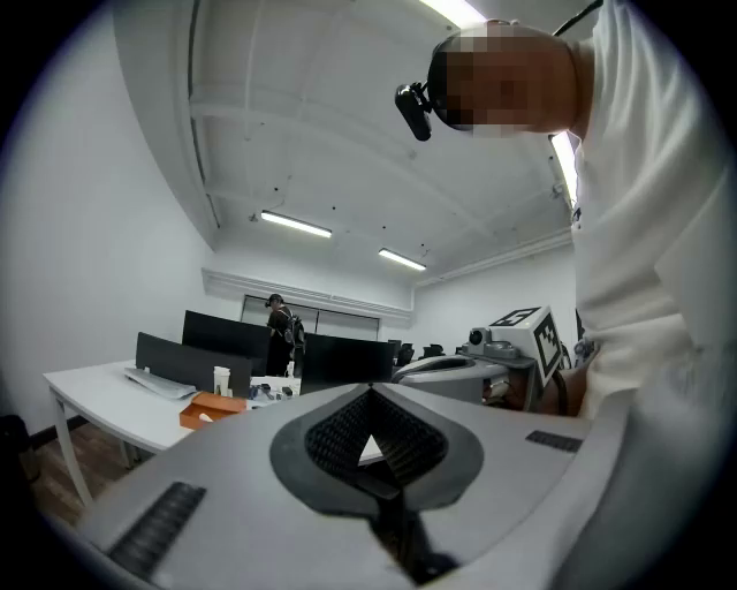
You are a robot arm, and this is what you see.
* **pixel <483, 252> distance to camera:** 3.40 metres
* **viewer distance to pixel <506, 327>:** 0.16 metres
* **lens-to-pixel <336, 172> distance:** 2.32 metres
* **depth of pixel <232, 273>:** 3.11 metres
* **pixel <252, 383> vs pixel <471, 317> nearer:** pixel <252, 383>
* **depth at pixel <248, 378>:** 0.89 metres
